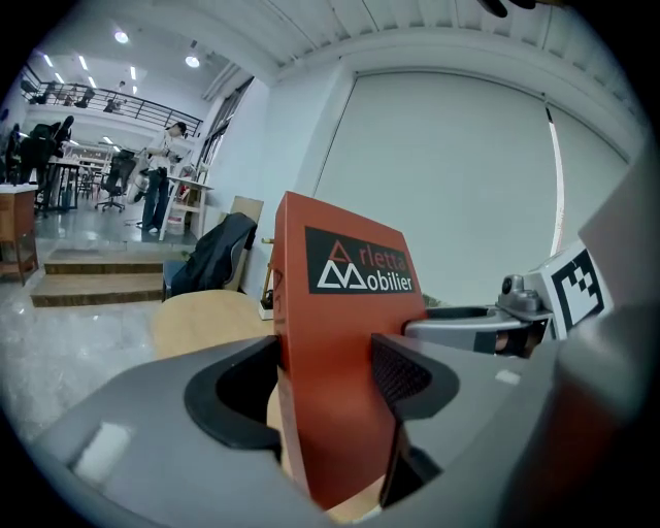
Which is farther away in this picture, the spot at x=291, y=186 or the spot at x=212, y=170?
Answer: spot at x=212, y=170
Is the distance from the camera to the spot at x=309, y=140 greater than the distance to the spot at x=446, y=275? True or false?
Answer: True
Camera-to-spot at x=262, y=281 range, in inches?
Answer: 50.6
